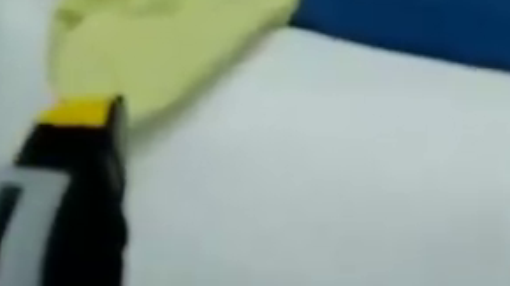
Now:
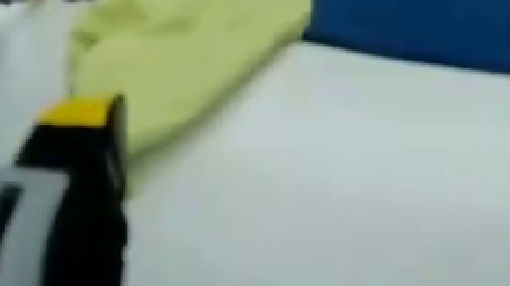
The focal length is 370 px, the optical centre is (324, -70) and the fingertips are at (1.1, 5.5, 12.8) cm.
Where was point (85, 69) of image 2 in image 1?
[68, 49]
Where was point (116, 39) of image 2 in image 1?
[100, 18]
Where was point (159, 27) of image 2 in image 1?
[144, 7]
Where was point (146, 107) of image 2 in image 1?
[134, 93]
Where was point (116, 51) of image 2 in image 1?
[101, 32]
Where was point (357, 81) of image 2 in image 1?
[347, 71]
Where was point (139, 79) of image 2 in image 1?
[124, 61]
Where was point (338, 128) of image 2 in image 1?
[325, 121]
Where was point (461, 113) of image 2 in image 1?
[456, 110]
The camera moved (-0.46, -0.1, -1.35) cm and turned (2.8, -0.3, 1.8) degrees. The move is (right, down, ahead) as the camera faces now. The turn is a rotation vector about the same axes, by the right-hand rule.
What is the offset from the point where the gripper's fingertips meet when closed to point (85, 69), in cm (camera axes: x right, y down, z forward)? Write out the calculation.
Match in image 1: (68, 49)
Lens distortion: too large to triangulate
Depth by eye ≈ 24.5 cm
Right of the camera ≈ -19.9 cm
Down from the camera ≈ 11.5 cm
From the fingertips = (right, down, depth) − fingertips = (-19.9, 11.5, 24.5) − (1.1, 5.5, 12.8) = (-21.0, 6.0, 11.7) cm
Between the fingers? no
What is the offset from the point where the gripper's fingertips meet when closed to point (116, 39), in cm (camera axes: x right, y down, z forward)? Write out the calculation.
Match in image 1: (100, 18)
Lens distortion: too large to triangulate
Depth by eye ≈ 28.7 cm
Right of the camera ≈ -18.8 cm
Down from the camera ≈ 9.9 cm
From the fingertips = (right, down, depth) − fingertips = (-18.8, 9.9, 28.7) − (1.1, 5.5, 12.8) = (-19.9, 4.4, 15.9) cm
Between the fingers? no
